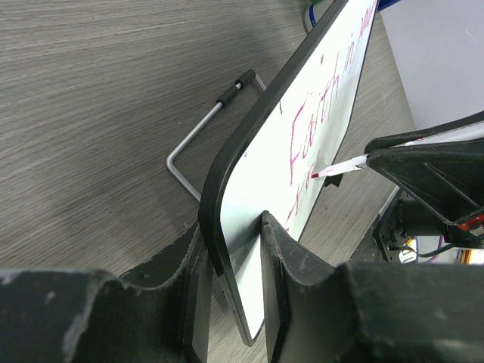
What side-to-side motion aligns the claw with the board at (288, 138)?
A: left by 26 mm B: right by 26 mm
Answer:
B: right by 26 mm
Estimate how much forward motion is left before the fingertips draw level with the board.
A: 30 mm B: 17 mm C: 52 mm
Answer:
A: 30 mm
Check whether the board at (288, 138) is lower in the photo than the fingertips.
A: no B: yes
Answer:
A: no
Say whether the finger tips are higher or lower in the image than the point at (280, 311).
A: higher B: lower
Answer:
A: higher
